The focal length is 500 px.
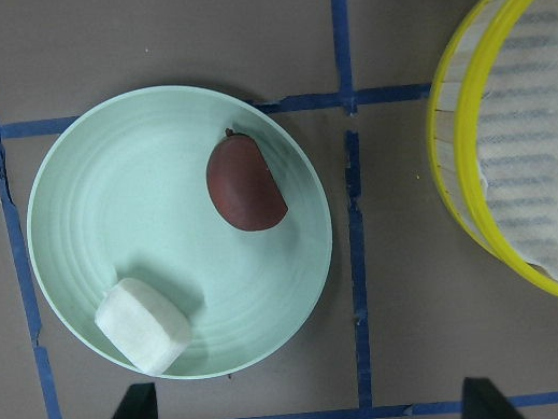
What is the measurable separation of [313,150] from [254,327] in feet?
0.44

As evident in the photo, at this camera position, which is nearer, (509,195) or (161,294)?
(509,195)

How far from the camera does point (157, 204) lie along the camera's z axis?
344 mm

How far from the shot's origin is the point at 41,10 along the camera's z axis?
31.8cm

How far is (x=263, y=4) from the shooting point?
321mm

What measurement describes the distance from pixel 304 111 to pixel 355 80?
39 millimetres

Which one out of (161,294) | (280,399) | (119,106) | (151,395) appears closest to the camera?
(151,395)

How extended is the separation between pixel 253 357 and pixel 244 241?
0.08 m

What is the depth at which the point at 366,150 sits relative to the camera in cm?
34.2

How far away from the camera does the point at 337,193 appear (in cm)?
34.8

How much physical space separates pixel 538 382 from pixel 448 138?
21.6 centimetres

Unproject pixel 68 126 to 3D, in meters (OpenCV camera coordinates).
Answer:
(-0.143, -0.056, 0.335)

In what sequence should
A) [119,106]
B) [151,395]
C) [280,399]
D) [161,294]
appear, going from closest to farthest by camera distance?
1. [151,395]
2. [119,106]
3. [161,294]
4. [280,399]

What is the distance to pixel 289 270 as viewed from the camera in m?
0.35

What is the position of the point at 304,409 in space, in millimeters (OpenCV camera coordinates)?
(20, 155, 385)

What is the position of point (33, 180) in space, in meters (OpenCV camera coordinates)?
(-0.170, -0.020, 0.342)

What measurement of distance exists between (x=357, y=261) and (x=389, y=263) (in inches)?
0.92

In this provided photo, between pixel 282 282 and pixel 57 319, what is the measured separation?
0.17 metres

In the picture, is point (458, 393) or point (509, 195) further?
point (458, 393)

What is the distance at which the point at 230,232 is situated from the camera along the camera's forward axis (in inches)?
13.75

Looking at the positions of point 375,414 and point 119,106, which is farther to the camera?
point 375,414

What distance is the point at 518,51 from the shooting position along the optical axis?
0.30 m

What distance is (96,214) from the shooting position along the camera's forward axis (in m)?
0.34
